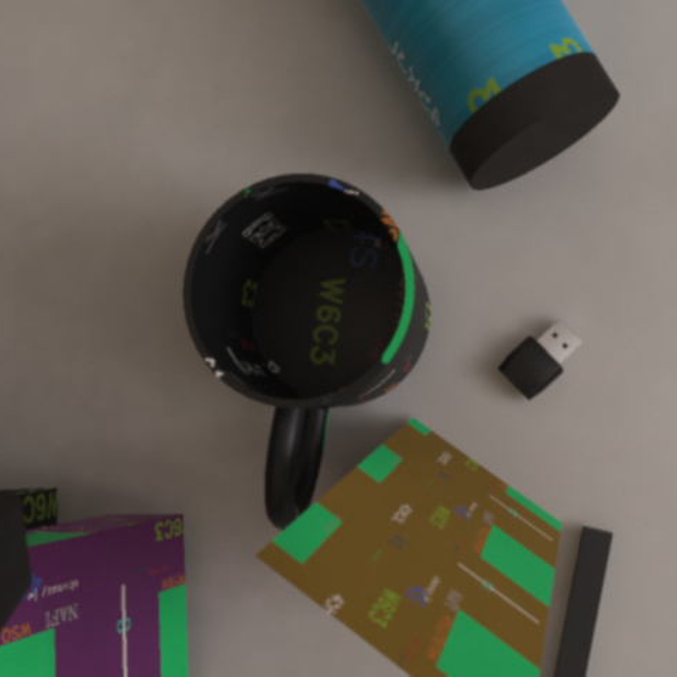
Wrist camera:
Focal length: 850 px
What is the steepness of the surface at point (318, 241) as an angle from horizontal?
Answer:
0 deg
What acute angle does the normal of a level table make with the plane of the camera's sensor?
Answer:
79 deg
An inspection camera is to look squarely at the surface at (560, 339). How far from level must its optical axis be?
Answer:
90 deg
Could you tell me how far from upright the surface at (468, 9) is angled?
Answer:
82 deg
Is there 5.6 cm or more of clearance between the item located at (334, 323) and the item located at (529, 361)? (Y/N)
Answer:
N
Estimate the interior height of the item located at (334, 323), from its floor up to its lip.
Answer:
6.7 cm
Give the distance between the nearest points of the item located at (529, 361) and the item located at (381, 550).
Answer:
3.0 cm
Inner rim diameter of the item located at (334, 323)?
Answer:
6.8 cm
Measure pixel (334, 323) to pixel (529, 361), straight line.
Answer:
7.5 cm
